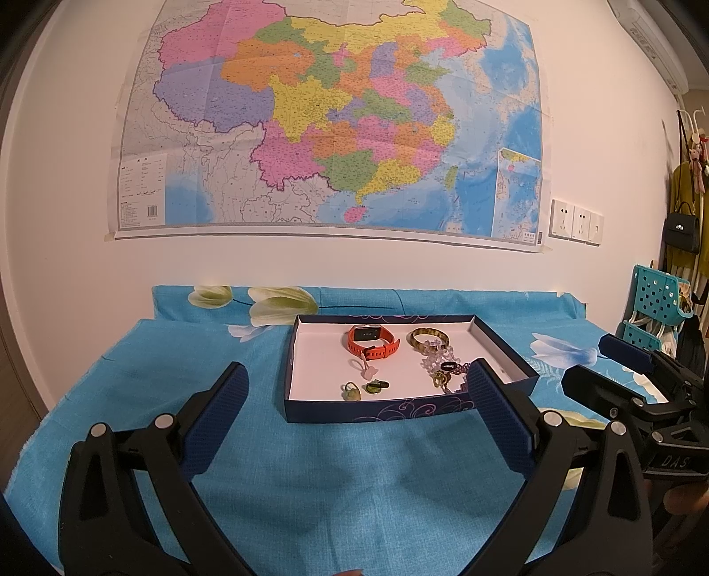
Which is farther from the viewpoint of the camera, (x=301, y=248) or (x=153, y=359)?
(x=301, y=248)

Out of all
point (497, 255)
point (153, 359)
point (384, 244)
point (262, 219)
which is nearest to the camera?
point (153, 359)

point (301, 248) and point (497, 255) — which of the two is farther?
point (497, 255)

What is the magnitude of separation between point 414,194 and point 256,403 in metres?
0.402

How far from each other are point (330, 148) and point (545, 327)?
0.535 metres

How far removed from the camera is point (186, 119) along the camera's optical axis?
354 millimetres

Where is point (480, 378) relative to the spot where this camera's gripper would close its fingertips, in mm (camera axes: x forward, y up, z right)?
(-39, 0, 47)

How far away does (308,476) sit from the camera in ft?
0.587

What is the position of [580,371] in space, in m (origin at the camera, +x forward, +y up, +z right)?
(0.104, -0.046, 0.120)

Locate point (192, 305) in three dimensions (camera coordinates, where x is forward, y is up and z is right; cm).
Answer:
(43.3, -3.7, -29.9)

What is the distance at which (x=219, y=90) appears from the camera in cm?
34.7

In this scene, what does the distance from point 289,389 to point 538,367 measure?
349mm

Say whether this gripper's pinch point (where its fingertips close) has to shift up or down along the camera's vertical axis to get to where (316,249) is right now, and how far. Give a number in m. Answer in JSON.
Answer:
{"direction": "up", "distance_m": 0.097}

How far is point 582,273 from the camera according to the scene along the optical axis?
560 mm

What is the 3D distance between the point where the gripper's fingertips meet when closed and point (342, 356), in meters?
0.231

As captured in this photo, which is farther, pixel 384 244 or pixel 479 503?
pixel 384 244

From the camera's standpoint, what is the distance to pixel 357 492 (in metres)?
0.167

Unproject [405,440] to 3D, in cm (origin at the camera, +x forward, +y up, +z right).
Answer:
(22.4, -14.6, 4.6)

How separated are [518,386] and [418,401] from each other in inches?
5.09

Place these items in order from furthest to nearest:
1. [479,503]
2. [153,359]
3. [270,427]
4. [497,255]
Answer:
[497,255], [153,359], [270,427], [479,503]

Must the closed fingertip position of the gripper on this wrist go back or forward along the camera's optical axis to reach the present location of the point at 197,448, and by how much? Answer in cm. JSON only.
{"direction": "back", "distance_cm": 6.9}

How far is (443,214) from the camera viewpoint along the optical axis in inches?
18.48

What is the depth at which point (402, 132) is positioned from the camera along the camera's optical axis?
41.1 cm

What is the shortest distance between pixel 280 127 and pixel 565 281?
2.412ft

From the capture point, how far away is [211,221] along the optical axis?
422 mm

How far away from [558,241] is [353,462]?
2.094 ft

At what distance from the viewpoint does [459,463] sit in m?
0.194
